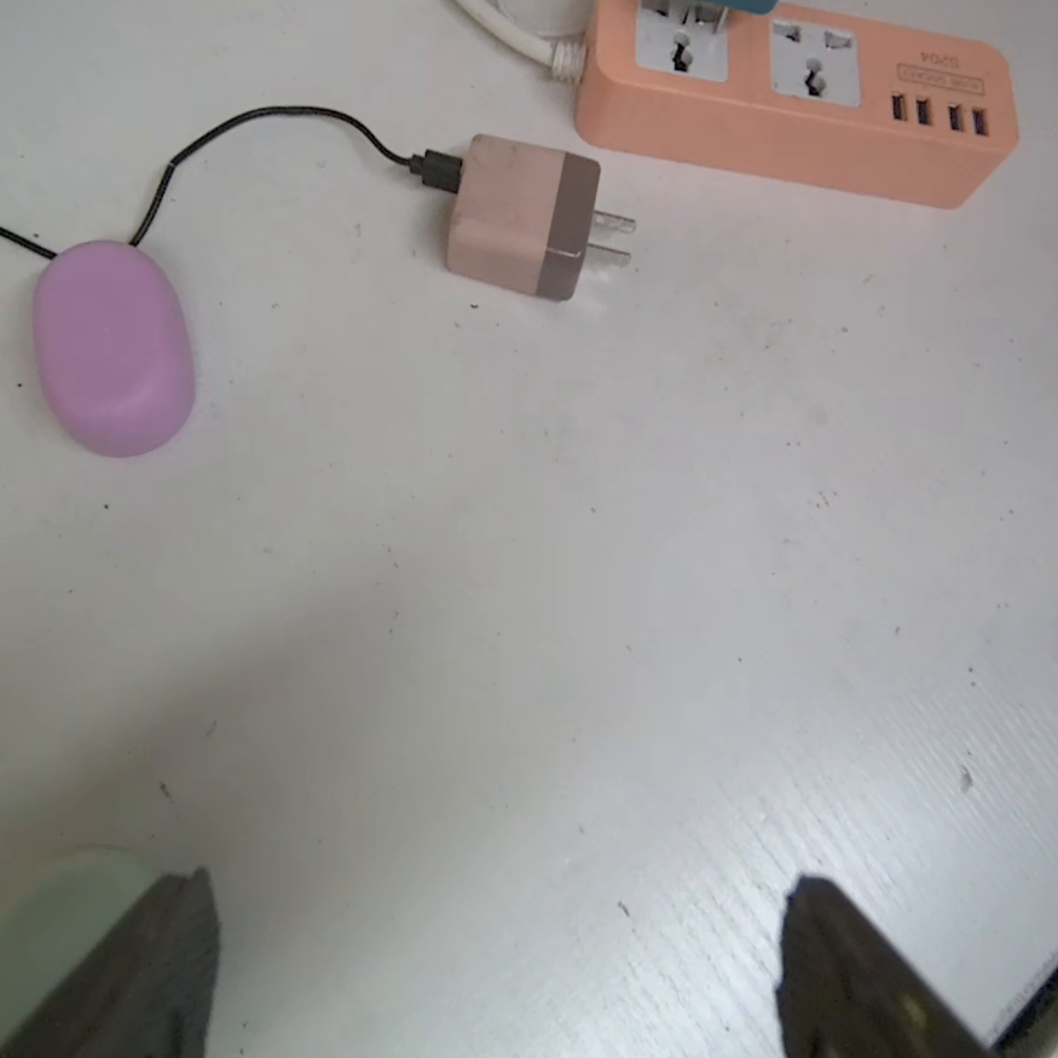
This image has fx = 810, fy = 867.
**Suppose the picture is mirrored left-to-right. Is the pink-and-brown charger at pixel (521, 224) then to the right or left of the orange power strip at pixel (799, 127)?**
Right.

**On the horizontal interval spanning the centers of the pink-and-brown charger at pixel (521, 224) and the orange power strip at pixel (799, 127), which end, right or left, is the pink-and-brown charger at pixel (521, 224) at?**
Left.

